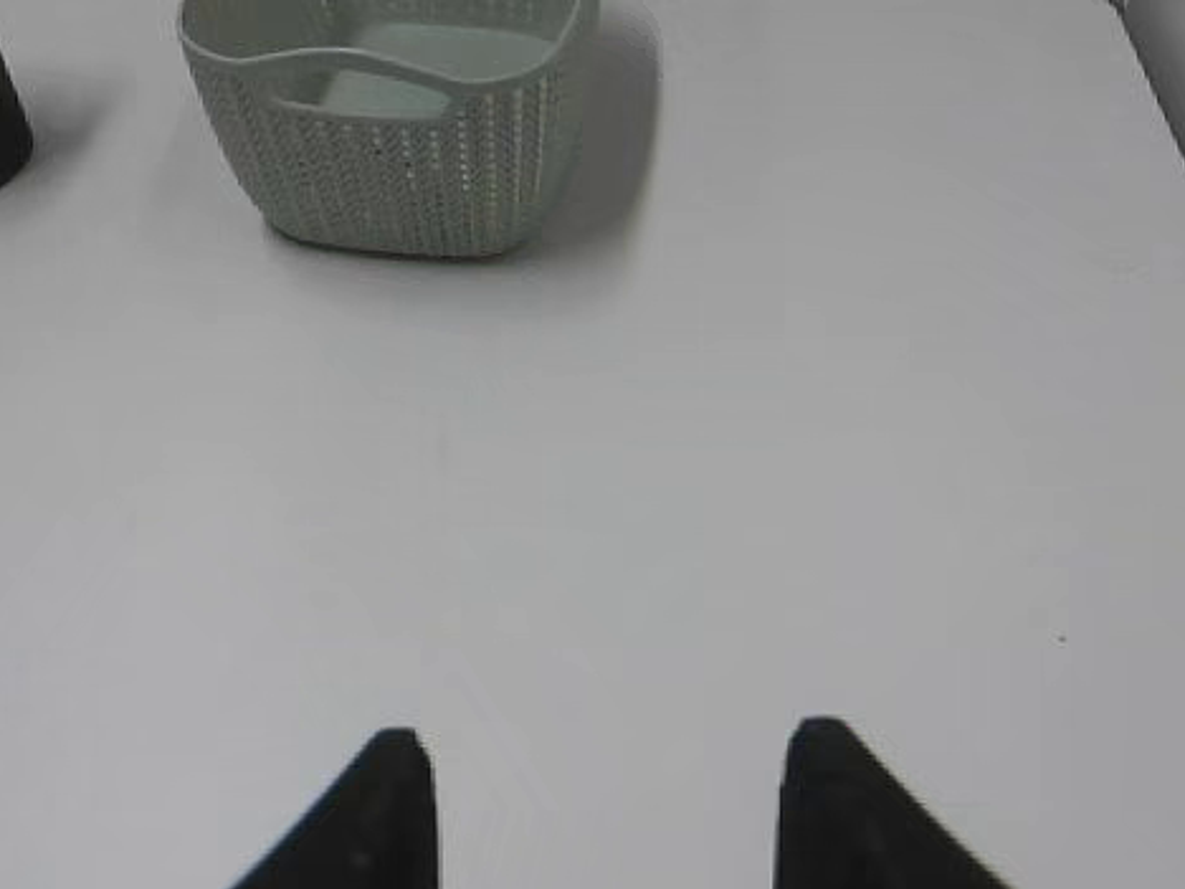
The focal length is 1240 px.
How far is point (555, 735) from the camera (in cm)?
37.9
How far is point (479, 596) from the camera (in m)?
0.409
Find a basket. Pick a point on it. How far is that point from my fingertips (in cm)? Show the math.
Where the fingertips would meet: at (616, 822), depth ≈ 12.1 cm
Basket: at (383, 125), depth ≈ 44.9 cm
Forward = object depth - fingertip depth = 44.9 - 12.1 = 32.8 cm
Right of the fingertips ≈ -8.7 cm
Down from the fingertips ≈ -18.2 cm
Straight-line distance = √(forward² + right² + down²) = √(32.8² + (-8.7)² + (-18.2)²) = 38.5 cm
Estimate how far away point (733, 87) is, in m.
0.592
